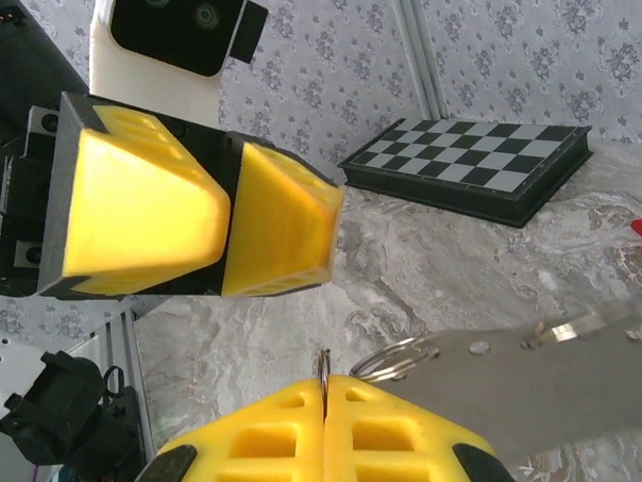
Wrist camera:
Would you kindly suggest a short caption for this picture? Yellow robot grippers above a marbled surface
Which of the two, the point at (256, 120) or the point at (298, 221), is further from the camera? The point at (256, 120).
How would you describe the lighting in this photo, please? Fairly bright and even
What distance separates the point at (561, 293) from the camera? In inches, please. Roughly 16.5 in.
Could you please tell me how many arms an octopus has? An octopus has eight arms.
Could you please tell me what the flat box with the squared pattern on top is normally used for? It is normally used for playing board games such as chess or checkers.
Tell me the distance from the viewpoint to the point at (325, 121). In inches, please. Roughly 31.5 in.
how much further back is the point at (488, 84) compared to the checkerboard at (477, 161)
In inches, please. Roughly 6.0 in.
